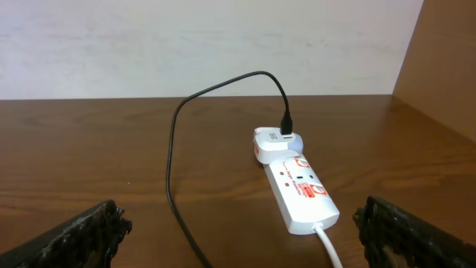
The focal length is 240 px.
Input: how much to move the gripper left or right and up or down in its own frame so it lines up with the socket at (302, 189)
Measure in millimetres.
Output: right: 85; down: 125
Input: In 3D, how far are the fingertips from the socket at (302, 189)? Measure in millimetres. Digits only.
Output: 237
